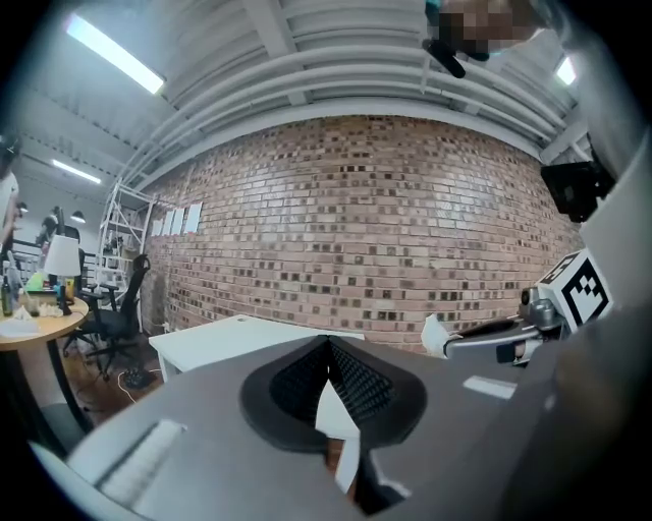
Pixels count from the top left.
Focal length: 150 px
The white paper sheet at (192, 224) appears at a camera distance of 117 cm.
